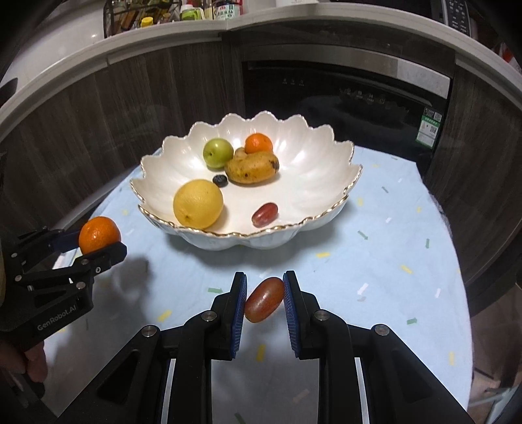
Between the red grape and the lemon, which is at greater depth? It's the lemon.
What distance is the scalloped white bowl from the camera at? I'd estimate 29 cm.
